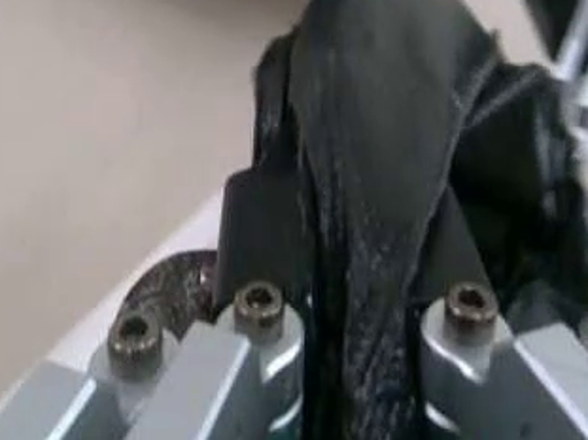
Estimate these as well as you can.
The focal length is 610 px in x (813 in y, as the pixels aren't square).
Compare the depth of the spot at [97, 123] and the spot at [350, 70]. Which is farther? The spot at [97, 123].
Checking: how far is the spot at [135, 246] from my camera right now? 549mm.
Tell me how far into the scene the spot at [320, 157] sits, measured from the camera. 113mm.
